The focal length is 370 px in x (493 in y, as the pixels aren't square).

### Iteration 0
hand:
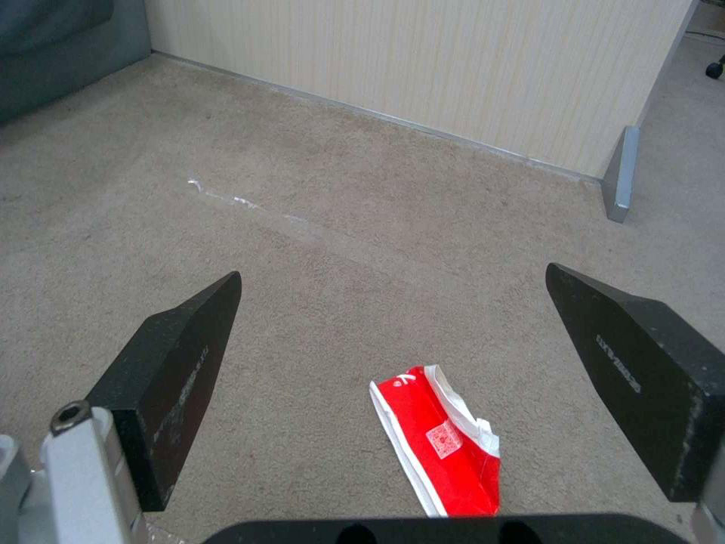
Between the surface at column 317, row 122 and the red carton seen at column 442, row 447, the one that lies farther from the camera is the surface at column 317, row 122.

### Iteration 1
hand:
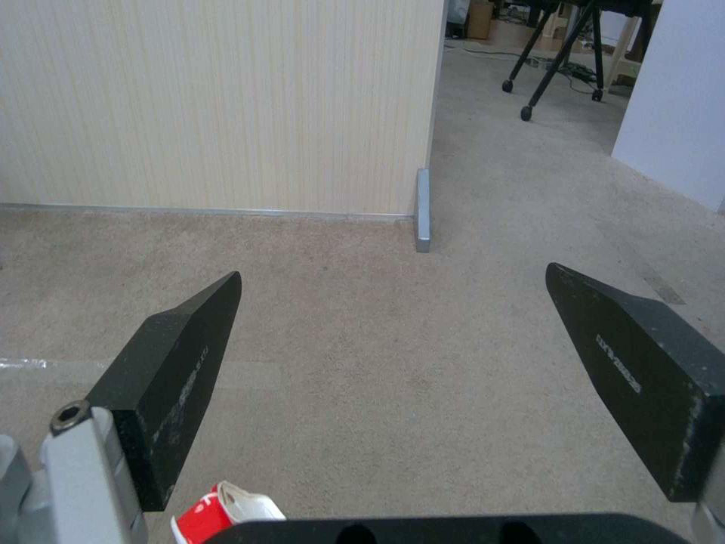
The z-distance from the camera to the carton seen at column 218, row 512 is 458 mm.
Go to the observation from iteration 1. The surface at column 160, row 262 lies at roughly 832 mm from the camera.
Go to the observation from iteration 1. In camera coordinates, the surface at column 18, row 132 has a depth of 860 mm.
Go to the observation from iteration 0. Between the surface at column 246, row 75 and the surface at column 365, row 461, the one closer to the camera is the surface at column 365, row 461.
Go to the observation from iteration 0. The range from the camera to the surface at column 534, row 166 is 912 mm.
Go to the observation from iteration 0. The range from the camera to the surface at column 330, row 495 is 377 mm.
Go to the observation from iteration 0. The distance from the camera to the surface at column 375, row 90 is 949 mm.
